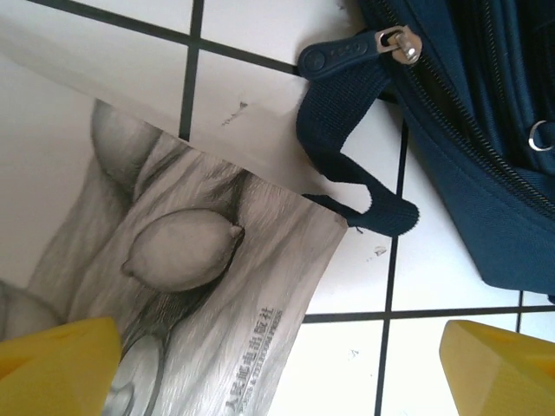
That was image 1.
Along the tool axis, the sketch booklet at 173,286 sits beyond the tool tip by 1.9 cm.
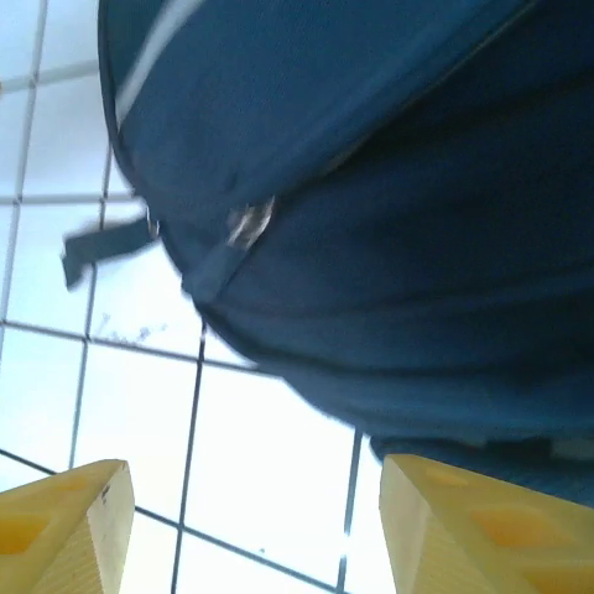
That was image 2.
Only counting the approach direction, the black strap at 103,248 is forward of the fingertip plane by 25.4 cm.
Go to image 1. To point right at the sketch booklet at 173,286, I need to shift 3.5 cm left and 0.1 cm up.
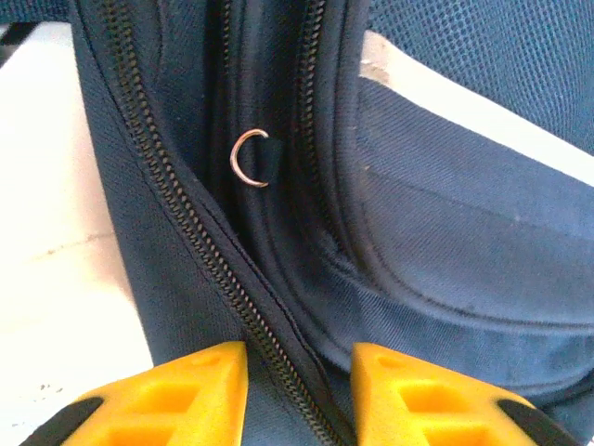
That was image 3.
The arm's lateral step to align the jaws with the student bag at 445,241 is 4.2 cm right.
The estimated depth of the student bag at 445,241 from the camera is 10.7 cm.
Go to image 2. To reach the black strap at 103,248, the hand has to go left.
